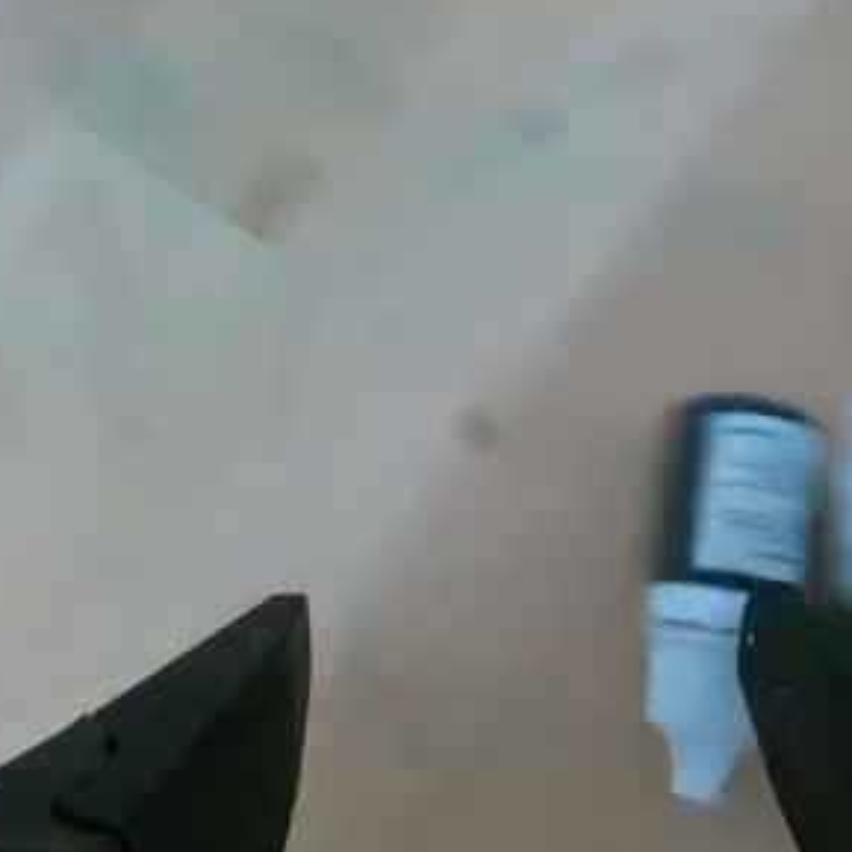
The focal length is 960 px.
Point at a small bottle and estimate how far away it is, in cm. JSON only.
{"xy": [744, 464], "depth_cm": 11.9}
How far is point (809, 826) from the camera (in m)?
0.09
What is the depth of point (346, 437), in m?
0.15
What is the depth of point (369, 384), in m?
0.15
